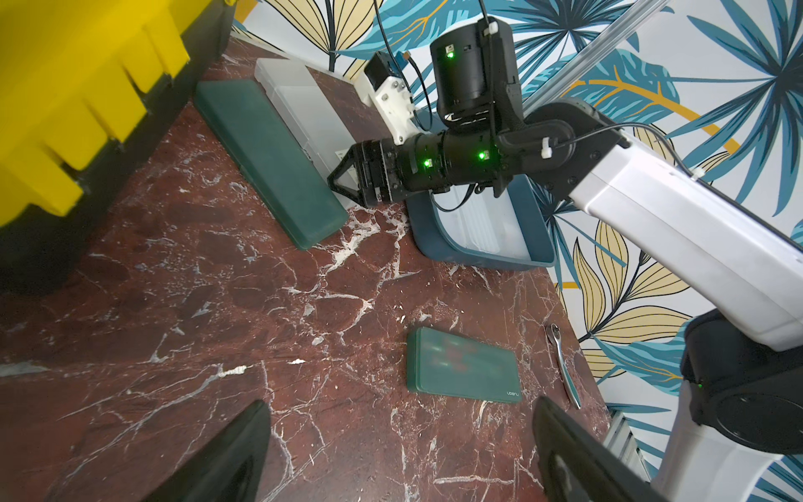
in gripper frame, up/down to the green case at 232,103 in mm? Leave out the unit. Positive means up.
=> +82
Where's the green case at 232,103 relative to the claw, left or right?
=> left
Compute the distance along the gripper's forward axis from the finger tips to the green case at 232,103. Measure in mm. Leave out the unit.
=> 282
